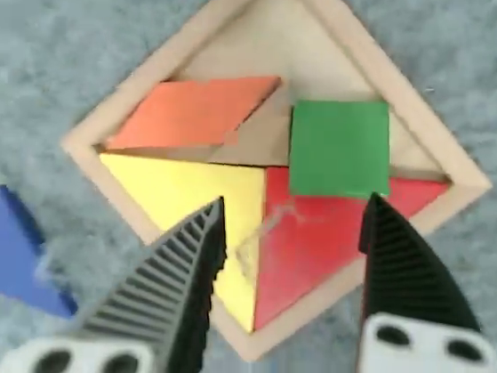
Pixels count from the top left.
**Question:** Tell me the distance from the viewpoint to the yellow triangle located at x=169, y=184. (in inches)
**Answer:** roughly 6.4 inches

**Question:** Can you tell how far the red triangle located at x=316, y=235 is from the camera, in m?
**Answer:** roughly 0.158 metres

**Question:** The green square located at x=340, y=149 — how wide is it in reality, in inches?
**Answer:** roughly 1.4 inches

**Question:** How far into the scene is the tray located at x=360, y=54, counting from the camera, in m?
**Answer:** roughly 0.151 metres

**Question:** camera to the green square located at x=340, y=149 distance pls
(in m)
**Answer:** roughly 0.150 metres

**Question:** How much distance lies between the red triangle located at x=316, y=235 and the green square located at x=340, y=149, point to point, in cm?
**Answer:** roughly 3.6 centimetres

